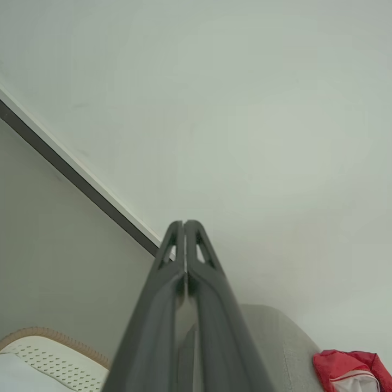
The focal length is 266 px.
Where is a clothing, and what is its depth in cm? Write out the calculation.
Pixel: (349, 370)
Edges: (315, 370), (386, 370)
Span in pixels = 386 − 315 = 71 px
True span ≈ 14.6 cm
Distance from the camera = focal length × true span ÷ span in pixels = 266 × 14.6 ÷ 71 = 54.7 cm
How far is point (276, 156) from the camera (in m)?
0.67
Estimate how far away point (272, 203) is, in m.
0.75
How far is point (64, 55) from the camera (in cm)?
57.3
